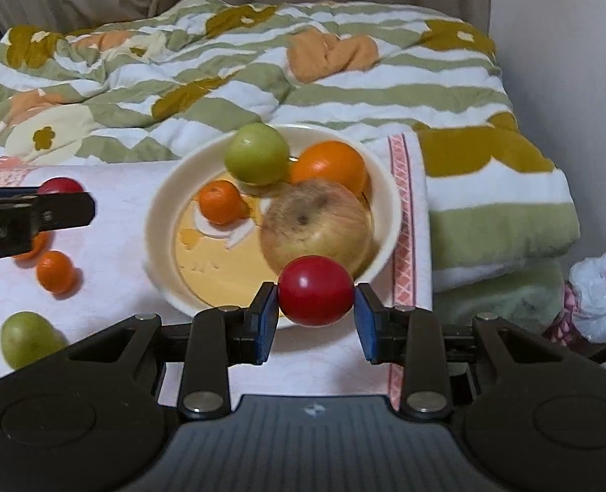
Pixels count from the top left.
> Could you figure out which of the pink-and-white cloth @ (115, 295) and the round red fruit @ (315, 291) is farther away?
the pink-and-white cloth
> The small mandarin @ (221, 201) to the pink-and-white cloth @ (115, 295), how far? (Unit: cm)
roughly 11.9 centimetres
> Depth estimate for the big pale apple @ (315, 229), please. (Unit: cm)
roughly 22.4 centimetres
